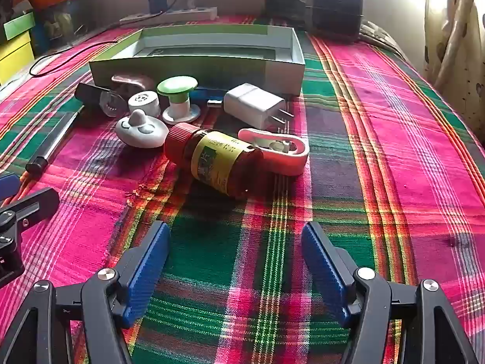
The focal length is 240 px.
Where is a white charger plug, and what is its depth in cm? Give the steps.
Location: (253, 105)
Opposite edges: (224, 94), (286, 121)
Size in the image = sqrt((286 - 224)^2 + (121 - 94)^2) = 68 px
True size ≈ 5.6 cm
Distance = focal length * true size / size in the image = 240 * 5.6 / 68 = 19.8 cm
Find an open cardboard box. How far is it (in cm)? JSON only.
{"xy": [196, 68], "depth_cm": 22.2}
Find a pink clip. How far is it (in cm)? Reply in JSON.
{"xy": [282, 152], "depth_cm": 15.7}
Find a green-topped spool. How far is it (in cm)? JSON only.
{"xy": [178, 98], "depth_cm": 18.4}
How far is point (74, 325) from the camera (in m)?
0.08
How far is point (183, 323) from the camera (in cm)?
9.0
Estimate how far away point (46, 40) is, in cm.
48.1
